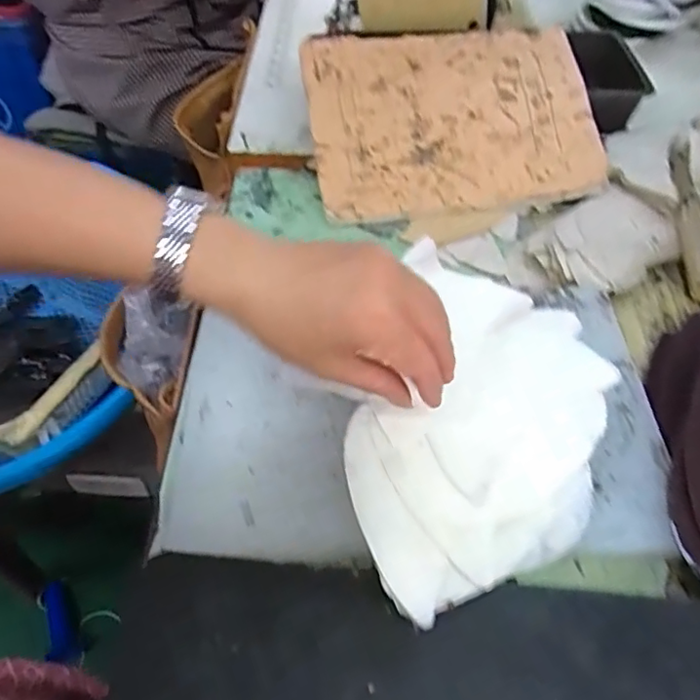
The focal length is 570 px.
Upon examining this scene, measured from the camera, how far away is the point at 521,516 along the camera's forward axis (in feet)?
1.018

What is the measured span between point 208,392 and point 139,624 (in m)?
0.138

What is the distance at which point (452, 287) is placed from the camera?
0.383m

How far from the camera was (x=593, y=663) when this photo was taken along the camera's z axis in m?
0.278

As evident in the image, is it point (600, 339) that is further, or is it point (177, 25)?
point (177, 25)

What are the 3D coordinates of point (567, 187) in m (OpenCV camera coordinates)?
(0.189, -0.141, 0.500)

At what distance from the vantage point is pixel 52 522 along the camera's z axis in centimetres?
90.9

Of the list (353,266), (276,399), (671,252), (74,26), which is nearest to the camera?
(353,266)

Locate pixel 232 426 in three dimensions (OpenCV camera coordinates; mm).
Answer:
(-71, 47, 350)

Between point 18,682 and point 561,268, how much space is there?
50.1 centimetres

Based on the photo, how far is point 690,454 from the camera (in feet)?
1.092

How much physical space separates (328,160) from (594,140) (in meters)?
0.235

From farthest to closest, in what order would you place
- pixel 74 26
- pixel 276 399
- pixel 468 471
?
pixel 74 26, pixel 276 399, pixel 468 471

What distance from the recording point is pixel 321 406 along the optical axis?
0.356 metres

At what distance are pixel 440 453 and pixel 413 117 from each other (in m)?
0.319

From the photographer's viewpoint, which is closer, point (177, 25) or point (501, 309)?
point (501, 309)

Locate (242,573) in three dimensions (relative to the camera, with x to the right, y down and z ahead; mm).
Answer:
(-55, 115, 295)

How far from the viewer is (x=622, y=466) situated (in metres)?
0.343

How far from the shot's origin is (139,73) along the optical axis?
85.5 centimetres

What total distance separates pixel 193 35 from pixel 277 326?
782 millimetres

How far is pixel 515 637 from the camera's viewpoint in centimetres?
28.1

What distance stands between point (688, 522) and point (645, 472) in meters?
0.034
